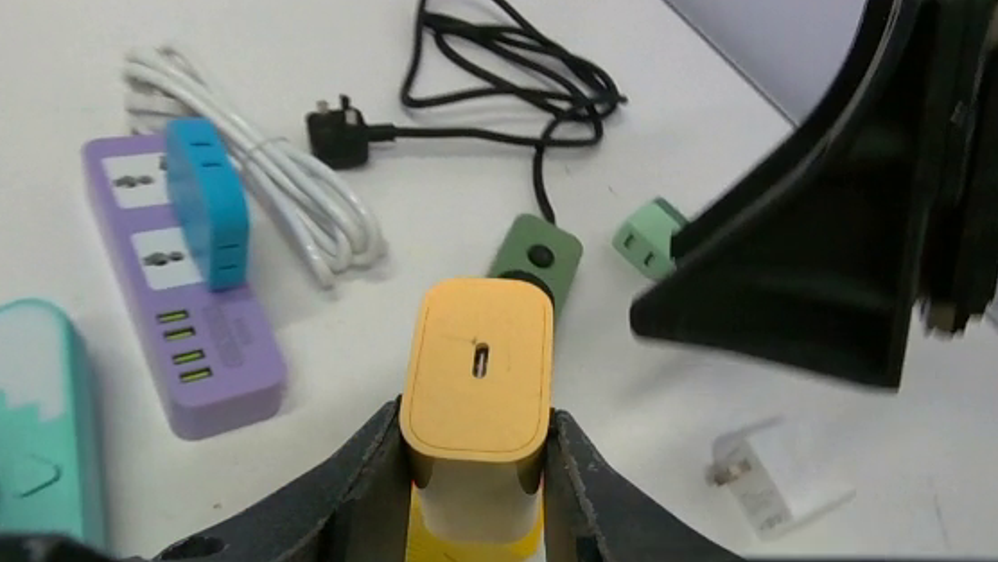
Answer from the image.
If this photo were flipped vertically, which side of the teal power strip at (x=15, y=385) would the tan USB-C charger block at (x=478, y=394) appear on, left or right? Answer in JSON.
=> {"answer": "right"}
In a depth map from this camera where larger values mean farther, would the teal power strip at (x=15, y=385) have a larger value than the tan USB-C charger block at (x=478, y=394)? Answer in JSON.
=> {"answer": "yes"}
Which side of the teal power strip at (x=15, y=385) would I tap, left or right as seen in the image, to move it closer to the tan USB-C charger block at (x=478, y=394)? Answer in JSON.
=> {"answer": "left"}
